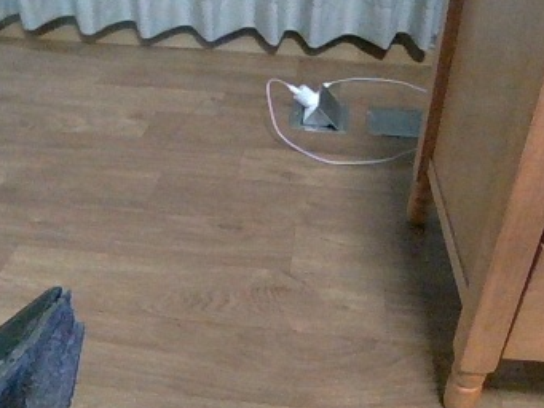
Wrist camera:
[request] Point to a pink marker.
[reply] Not in the image
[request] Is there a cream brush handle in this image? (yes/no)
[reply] No
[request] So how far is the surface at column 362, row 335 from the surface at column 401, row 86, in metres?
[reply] 0.79 m
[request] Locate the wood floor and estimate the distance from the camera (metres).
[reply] column 130, row 257, 0.95 m
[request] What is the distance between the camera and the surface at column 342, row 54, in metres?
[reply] 1.60 m
